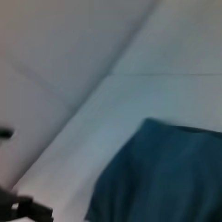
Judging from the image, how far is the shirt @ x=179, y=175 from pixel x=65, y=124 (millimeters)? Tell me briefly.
539mm or so.
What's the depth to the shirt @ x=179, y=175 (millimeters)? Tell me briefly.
Around 440mm.
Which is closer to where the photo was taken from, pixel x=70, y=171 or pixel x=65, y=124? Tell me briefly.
The nearer one is pixel x=70, y=171.
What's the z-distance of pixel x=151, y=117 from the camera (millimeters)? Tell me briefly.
598mm, roughly.
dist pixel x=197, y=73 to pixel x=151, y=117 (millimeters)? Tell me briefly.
Around 136mm, point to point.
